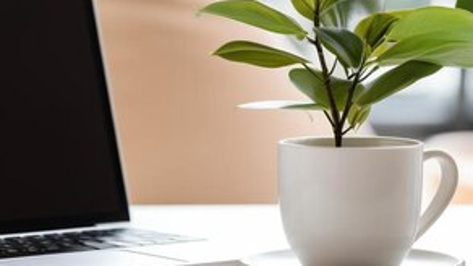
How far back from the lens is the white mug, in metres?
1.5 meters, roughly.

